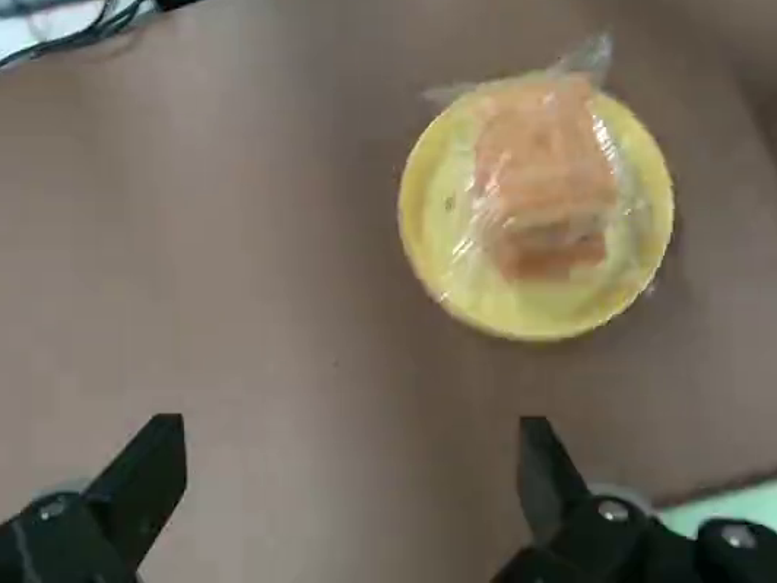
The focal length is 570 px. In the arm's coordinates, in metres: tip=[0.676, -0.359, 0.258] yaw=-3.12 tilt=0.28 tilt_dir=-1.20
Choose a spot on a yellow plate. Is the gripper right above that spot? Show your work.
Yellow plate: pixel (441, 269)
Going straight down, the gripper lands at: (416, 359)
Offset right in the image ~ 0.020 m
Offset up in the image ~ 0.064 m
Image right, in the arm's axes = (cos(yaw), sin(yaw)) = (cos(-3.12), sin(-3.12)) = (-1.000, -0.022)
Image up, in the arm's axes = (-sin(yaw), cos(yaw)) = (0.022, -1.000)
Move = offset right * image right + offset up * image up = 0.020 * (-1.000, -0.022) + 0.064 * (0.022, -1.000) = (-0.019, -0.064) m
Target = tip + move = (0.676, -0.359) + (-0.019, -0.064) = (0.657, -0.423) m
Length of the move = sqrt((-0.019)**2 + (-0.064)**2) = 0.067 m
Lined up (within 0.02 m)? 0.067 >= 0.02, so no
